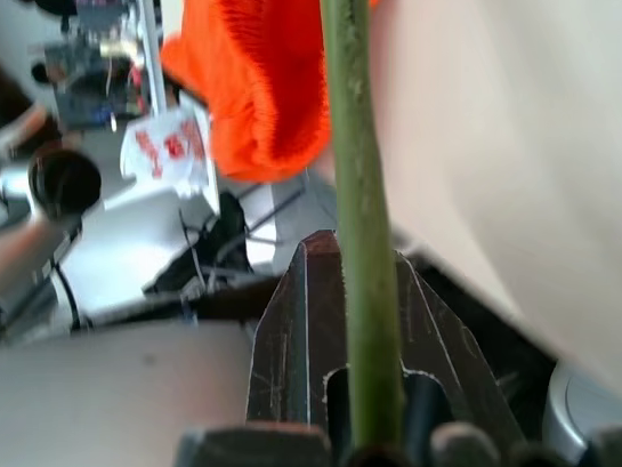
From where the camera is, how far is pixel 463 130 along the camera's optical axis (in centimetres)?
13.8

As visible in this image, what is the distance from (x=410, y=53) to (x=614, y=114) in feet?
0.241

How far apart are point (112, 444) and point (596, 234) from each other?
201mm

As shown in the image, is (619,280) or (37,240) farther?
(37,240)

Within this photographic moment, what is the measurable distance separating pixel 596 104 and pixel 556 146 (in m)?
0.014

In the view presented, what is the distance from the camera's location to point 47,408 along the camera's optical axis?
21.4 centimetres

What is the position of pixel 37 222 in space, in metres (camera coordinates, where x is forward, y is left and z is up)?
(0.358, 0.219, 0.009)

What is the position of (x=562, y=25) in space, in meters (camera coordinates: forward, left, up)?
(0.104, -0.060, 0.049)

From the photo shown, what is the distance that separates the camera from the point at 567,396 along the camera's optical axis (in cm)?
20.9

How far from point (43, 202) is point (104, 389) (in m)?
0.201

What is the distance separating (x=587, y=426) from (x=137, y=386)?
207 millimetres

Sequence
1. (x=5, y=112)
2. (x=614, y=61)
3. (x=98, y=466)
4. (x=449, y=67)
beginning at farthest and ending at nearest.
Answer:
(x=5, y=112), (x=98, y=466), (x=449, y=67), (x=614, y=61)

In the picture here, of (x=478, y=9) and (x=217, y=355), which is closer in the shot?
(x=478, y=9)

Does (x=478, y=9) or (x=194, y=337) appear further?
(x=194, y=337)

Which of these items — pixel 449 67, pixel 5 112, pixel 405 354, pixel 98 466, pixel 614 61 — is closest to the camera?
pixel 405 354

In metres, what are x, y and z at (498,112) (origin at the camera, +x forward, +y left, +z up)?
(0.125, -0.053, 0.034)

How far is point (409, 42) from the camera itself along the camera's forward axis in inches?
5.98

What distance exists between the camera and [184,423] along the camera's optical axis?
0.203 meters

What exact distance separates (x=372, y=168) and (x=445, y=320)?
26 mm

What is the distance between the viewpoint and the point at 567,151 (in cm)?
10.9

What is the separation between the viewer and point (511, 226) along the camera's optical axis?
12.7 centimetres

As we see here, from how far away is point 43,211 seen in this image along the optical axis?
14.09 inches

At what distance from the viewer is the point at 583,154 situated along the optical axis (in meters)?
0.106
